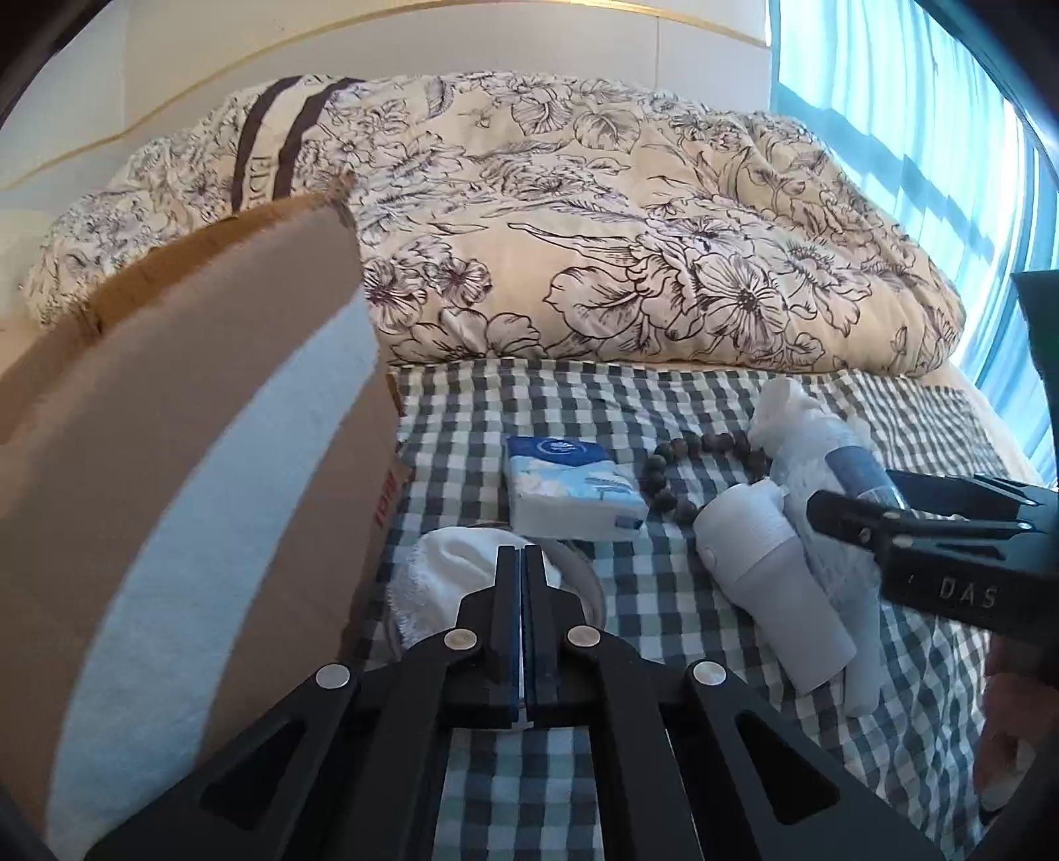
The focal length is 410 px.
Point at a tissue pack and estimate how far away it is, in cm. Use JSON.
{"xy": [568, 489], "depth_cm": 15.7}
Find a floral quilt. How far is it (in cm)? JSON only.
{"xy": [531, 216], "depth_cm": 29.2}
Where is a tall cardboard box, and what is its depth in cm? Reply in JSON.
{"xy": [200, 473], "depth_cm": 6.2}
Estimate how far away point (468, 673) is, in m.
0.072
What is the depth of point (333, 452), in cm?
11.9
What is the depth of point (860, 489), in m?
0.130
